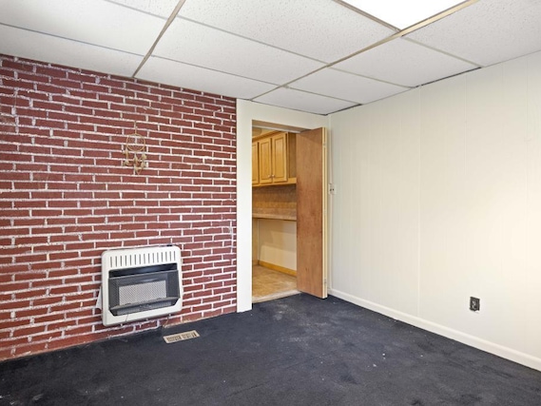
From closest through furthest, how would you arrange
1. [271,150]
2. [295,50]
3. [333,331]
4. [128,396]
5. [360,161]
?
[128,396], [295,50], [333,331], [360,161], [271,150]

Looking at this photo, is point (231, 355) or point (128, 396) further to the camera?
point (231, 355)

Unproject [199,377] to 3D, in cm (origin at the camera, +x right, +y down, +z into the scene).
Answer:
(-51, 123, 230)

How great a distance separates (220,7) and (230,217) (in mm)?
2139

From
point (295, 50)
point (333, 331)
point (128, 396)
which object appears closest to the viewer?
point (128, 396)

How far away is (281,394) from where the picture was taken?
2124 millimetres

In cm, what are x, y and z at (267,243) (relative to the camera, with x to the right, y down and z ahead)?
(-6, 74, 595)

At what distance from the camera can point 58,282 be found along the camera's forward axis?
2.62 metres

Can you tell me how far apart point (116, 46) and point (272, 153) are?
10.1ft

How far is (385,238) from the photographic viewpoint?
11.8ft

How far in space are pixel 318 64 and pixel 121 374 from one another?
280 centimetres

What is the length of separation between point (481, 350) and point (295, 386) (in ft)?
5.52

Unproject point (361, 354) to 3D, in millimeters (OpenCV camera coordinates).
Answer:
(736, 1223, 2687)

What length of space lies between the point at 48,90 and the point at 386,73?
2.83 meters

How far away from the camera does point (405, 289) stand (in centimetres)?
341

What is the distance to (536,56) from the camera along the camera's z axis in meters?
2.50

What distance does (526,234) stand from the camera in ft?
8.42

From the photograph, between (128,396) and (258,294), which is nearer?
(128,396)

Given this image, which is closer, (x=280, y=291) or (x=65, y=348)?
(x=65, y=348)

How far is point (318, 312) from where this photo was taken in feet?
12.0

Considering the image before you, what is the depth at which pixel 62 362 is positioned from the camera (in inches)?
95.6

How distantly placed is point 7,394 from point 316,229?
323 centimetres

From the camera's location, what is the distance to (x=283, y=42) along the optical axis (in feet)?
7.55
